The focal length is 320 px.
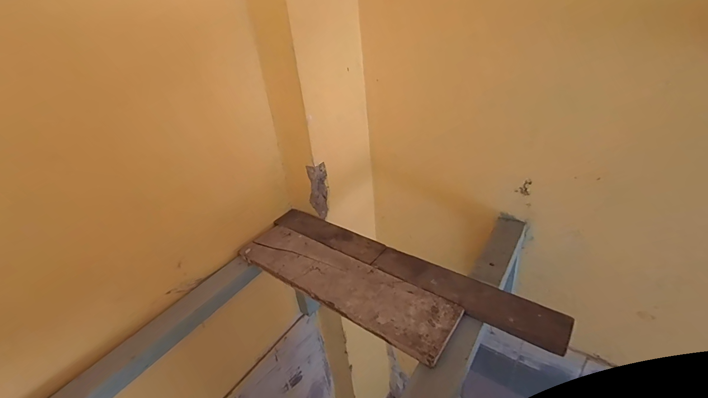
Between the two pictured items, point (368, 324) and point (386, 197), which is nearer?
point (368, 324)

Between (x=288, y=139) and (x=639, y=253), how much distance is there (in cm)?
79.8

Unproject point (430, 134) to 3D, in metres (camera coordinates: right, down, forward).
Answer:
(0.195, -0.164, 0.825)

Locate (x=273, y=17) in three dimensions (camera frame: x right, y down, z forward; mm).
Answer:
(-158, -356, 636)

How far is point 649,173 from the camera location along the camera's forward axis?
0.602m

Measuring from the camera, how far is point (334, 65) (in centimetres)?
75.2

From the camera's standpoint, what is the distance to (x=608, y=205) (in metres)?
0.654

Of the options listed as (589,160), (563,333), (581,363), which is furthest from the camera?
(581,363)

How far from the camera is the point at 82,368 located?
56.3 cm

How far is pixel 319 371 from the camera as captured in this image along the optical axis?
45.34 inches

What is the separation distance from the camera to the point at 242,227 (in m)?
0.778

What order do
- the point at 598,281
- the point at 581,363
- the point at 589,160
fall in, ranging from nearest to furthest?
the point at 589,160
the point at 598,281
the point at 581,363

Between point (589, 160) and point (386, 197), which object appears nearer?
point (589, 160)

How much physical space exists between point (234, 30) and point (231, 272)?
50.7 cm

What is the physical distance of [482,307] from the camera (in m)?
0.548

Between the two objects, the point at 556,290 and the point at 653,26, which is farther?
the point at 556,290

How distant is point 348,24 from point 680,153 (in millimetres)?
705

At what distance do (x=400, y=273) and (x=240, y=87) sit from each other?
525mm

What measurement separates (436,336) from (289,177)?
1.707ft

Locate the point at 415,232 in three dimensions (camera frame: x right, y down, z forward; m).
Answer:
(0.177, 0.095, 0.928)

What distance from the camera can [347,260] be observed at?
681 millimetres

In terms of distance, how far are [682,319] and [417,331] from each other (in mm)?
606

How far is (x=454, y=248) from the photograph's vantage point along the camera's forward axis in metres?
0.884
